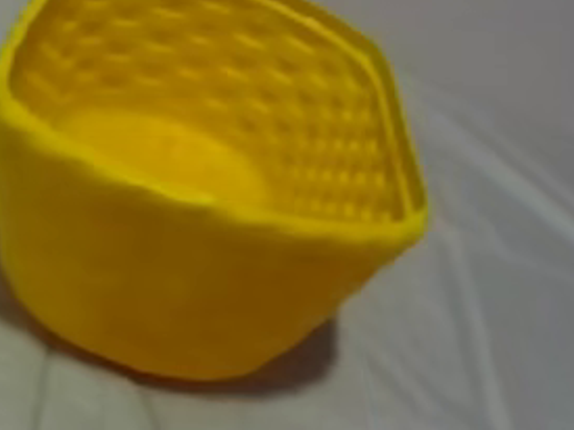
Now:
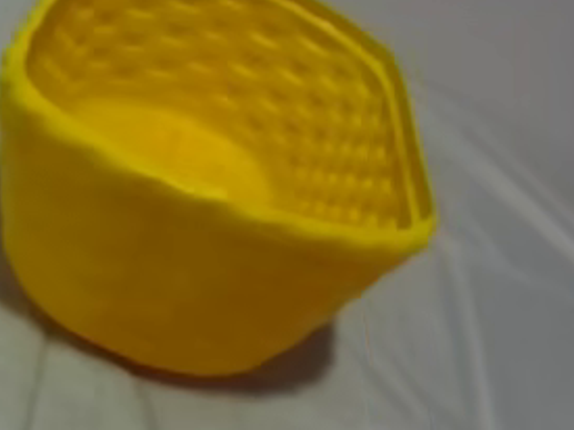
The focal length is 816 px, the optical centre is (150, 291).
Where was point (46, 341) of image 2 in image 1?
[48, 354]
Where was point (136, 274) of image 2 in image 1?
[132, 283]
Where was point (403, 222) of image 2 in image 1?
[397, 214]
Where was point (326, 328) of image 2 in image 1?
[328, 325]
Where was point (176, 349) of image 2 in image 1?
[177, 355]
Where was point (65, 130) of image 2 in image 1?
[51, 144]
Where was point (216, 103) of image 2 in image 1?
[206, 107]
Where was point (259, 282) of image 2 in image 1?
[255, 284]
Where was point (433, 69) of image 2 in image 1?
[424, 60]
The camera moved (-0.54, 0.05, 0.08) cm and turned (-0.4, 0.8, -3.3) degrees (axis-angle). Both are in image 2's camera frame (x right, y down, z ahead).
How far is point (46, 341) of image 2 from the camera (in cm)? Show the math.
Match in image 1: (48, 354)
Lens distortion: small
Corrected for the turn = (48, 354) rotated by (0.4, -0.8, 3.3) degrees = (33, 342)
Disparity in x = 33 − 46 = -13 px
Pixels from centre = 33 − 150 = -117 px
Depth = (focal length × move right − pixels from centre × move ahead) ÷ disparity = (816 × (-0.54) − (-117) × 0.08) ÷ (-13) = (-440.64 − (-9.36)) ÷ (-13) = -431.28 ÷ (-13) = 33.2 cm
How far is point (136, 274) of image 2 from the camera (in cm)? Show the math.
Match in image 1: (132, 283)
Lens distortion: small
Corrected for the turn = (132, 283) rotated by (0.4, -0.8, 3.3) degrees = (121, 276)
Disparity in x = 121 − 136 = -15 px
Pixels from centre = 121 − 150 = -29 px
Depth = (focal length × move right − pixels from centre × move ahead) ÷ disparity = (816 × (-0.54) − (-29) × 0.08) ÷ (-15) = (-440.64 − (-2.32)) ÷ (-15) = -438.32 ÷ (-15) = 29.2 cm
